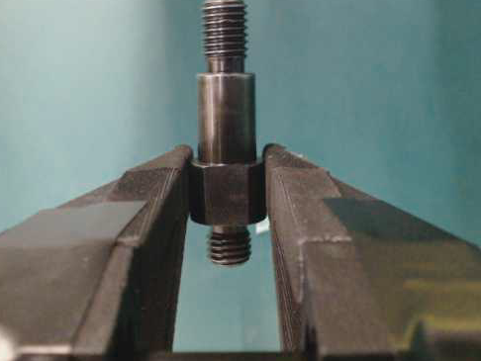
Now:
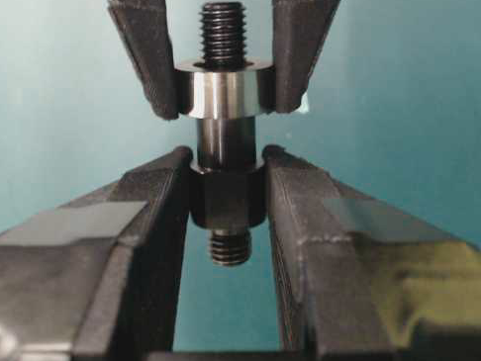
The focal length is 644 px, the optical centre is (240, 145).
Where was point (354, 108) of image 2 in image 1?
[344, 34]
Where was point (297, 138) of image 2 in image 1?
[282, 71]
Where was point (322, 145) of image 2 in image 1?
[309, 78]
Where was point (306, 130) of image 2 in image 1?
[292, 61]
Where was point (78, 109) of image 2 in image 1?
[43, 43]
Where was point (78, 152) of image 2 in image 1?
[49, 93]
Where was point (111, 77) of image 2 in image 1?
[75, 5]
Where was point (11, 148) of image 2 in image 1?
out of view
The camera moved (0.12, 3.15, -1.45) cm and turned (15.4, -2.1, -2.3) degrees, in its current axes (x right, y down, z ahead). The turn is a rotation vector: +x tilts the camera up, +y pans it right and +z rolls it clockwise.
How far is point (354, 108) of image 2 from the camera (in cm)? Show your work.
Same point in image 1: (344, 34)
Lens distortion: small
Without the rotation = (344, 34) rotated by (-15.4, 2.1, 2.3) degrees = (368, 213)
Disparity in y = 213 - 108 = 105 px
Pixels from centre = 213 - 145 = 68 px
Depth = (focal length · move down - pixels from centre · move ahead) / disparity = (644 · 3.15 - 68 · (-1.45)) / 105 = (2028.6 - (-98.6)) / 105 = 2127.2 / 105 = 20.3 cm
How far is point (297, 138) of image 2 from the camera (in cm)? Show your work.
Same point in image 1: (282, 71)
Lens distortion: small
Without the rotation = (282, 71) rotated by (-15.4, 2.1, 2.3) degrees = (306, 247)
Disparity in y = 247 - 138 = 109 px
Pixels from centre = 247 - 145 = 102 px
Depth = (focal length · move down - pixels from centre · move ahead) / disparity = (644 · 3.15 - 102 · (-1.45)) / 109 = (2028.6 - (-147.9)) / 109 = 2176.5 / 109 = 20.0 cm
